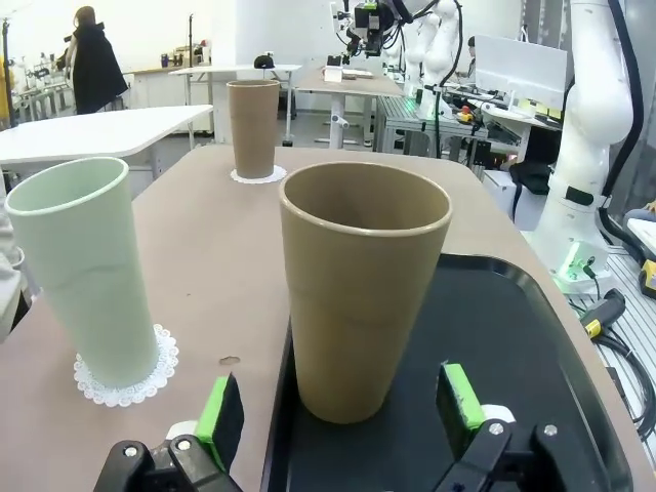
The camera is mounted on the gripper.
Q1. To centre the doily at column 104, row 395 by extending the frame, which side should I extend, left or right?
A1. left

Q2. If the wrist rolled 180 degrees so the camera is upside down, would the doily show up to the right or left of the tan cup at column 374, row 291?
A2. right

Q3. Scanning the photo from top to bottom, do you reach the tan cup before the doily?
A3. yes

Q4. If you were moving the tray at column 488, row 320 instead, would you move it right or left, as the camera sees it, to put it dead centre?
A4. left

